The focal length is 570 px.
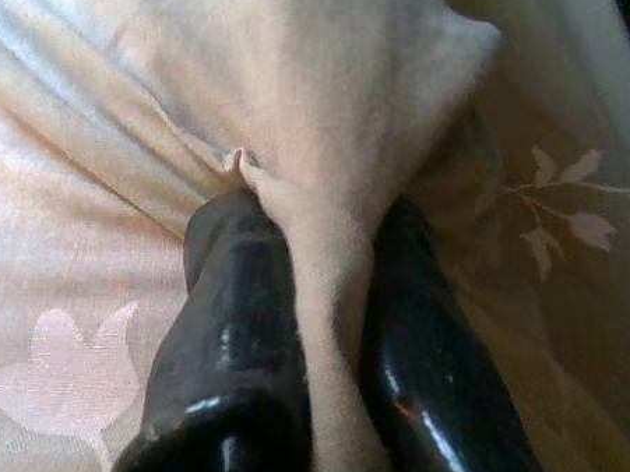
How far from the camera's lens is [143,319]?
9.1 centimetres

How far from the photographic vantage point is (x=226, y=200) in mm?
69

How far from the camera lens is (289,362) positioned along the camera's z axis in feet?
0.185

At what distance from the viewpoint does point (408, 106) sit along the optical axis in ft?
0.241

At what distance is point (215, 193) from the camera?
88mm

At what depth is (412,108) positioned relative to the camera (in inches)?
2.90

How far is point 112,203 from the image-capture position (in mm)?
97

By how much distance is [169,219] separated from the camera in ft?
0.303

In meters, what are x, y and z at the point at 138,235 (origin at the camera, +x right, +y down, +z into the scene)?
(-0.031, 0.000, 0.095)

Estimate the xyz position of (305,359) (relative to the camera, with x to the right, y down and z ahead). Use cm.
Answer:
(-0.1, 1.3, 5.7)

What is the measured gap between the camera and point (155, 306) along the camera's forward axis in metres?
0.091

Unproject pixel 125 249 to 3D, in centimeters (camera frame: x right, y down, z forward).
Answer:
(-3.3, 0.2, 9.5)
